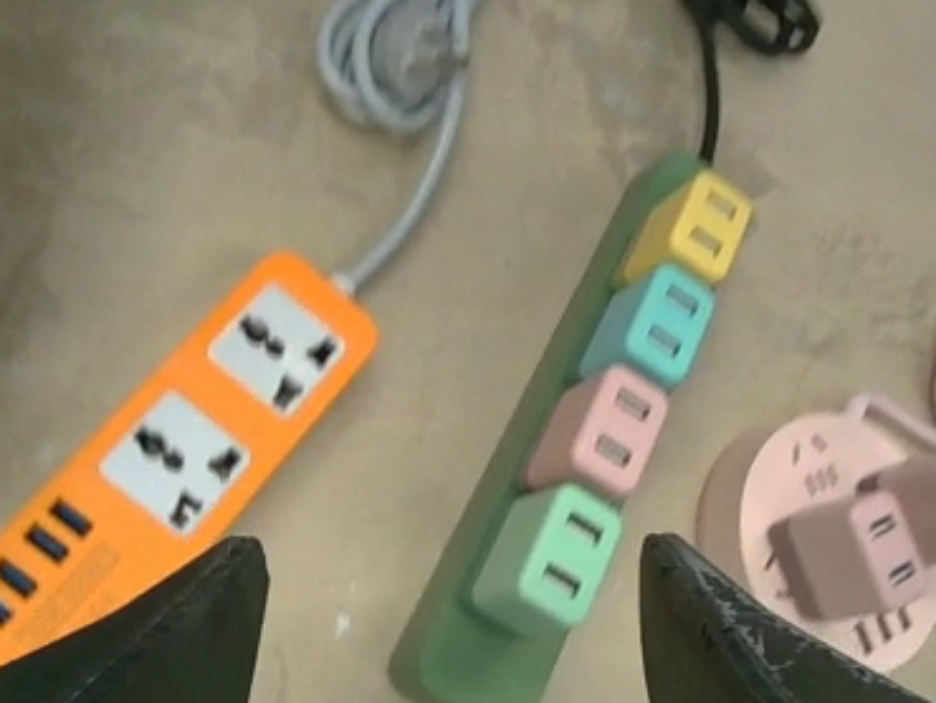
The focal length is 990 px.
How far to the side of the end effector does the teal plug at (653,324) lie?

right: 59 millimeters

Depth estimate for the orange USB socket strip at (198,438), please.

approx. 304 millimeters

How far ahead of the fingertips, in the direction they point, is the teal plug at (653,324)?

approx. 156 millimeters

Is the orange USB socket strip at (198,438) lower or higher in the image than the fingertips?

higher

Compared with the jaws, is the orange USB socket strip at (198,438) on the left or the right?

left

